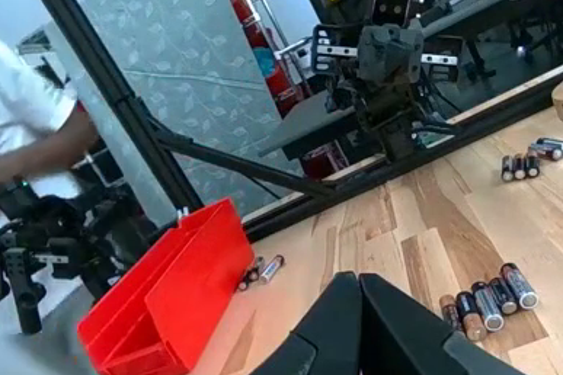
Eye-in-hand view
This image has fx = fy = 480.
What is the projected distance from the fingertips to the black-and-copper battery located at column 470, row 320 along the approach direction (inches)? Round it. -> 8 inches along the approach axis.
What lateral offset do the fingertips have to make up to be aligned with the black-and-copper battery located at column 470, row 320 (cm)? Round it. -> 10 centimetres right, approximately.
